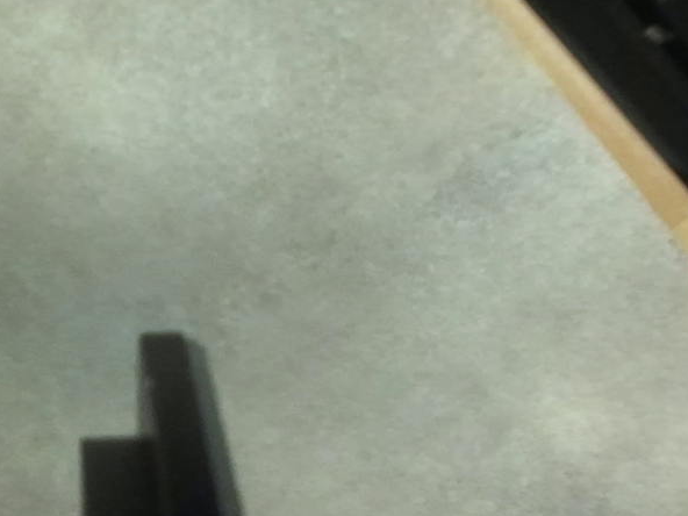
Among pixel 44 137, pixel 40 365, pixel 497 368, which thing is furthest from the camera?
pixel 497 368

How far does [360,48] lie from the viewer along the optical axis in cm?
23.8

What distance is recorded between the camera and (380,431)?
285 millimetres

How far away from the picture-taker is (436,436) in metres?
0.29

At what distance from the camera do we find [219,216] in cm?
25.0

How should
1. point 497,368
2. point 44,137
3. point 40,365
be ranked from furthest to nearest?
point 497,368 > point 40,365 > point 44,137

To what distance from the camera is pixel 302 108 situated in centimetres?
24.1

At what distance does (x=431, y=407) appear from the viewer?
0.932ft

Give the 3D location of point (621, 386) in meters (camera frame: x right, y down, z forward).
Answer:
(0.059, 0.029, 0.290)

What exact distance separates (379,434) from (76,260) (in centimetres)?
8.1

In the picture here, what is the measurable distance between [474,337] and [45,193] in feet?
0.32

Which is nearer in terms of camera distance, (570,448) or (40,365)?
(40,365)

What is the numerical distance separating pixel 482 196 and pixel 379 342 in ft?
0.12

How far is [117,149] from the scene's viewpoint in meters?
0.24

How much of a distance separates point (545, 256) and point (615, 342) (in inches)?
1.13

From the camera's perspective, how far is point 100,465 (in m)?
0.13

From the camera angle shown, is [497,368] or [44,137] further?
[497,368]

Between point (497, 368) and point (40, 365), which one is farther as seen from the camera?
point (497, 368)

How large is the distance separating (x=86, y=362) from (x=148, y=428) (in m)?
0.14

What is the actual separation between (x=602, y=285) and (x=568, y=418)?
3.5cm

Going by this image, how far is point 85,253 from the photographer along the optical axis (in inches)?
9.78

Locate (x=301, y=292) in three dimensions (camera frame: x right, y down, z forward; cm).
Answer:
(-0.9, 0.7, 26.2)

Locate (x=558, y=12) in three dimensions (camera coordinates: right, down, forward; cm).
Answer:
(3.8, -4.5, 24.8)
